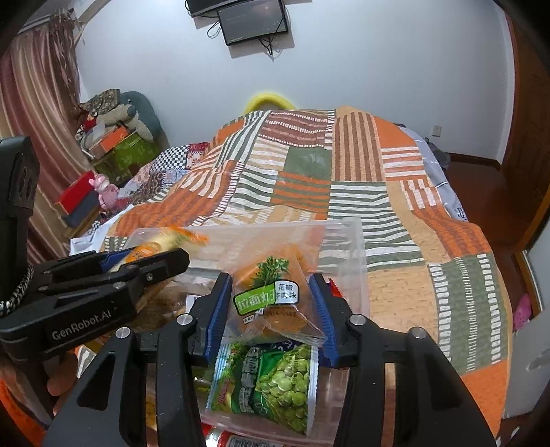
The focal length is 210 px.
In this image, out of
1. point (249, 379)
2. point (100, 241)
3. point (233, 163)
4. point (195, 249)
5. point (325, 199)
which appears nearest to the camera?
point (249, 379)

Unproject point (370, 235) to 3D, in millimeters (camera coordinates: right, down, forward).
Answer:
(143, 10, 274)

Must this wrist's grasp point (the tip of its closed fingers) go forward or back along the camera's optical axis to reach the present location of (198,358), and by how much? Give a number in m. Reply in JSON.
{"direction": "back", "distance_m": 0.068}

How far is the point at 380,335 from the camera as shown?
6.4 cm

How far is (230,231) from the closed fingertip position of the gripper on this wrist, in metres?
0.073

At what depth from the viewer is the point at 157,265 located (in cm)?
11.9

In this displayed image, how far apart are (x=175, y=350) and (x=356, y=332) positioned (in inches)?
2.56

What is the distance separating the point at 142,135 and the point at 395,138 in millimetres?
1615

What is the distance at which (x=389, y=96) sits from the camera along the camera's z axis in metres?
1.049

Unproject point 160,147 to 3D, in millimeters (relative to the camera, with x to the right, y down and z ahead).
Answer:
(-928, -689, 1553)

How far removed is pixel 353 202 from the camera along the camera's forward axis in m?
0.383

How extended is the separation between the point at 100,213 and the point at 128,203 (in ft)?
0.698

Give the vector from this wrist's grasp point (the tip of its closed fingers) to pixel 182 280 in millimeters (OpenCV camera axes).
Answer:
(-69, 4, 24)

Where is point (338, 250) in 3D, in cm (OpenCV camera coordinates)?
(5.3, 1.6, 15.5)

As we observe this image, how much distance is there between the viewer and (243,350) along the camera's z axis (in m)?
0.118

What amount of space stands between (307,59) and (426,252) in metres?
1.341

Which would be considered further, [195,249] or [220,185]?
[220,185]

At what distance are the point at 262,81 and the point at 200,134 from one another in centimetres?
63.1

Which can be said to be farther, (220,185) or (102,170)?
(102,170)

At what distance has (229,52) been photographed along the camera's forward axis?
1.000 meters

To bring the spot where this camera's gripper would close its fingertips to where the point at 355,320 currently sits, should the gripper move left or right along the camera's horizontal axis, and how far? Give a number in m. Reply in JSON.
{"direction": "right", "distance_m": 0.033}

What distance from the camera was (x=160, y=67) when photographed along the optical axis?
106.8cm

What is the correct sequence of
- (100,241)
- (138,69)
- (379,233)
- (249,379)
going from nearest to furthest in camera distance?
(249,379)
(379,233)
(100,241)
(138,69)

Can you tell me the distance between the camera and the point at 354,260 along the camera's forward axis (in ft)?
0.466

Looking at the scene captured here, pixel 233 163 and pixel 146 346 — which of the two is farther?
pixel 233 163

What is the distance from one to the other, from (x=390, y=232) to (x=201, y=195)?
35.7 cm

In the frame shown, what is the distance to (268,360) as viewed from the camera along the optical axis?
0.106m
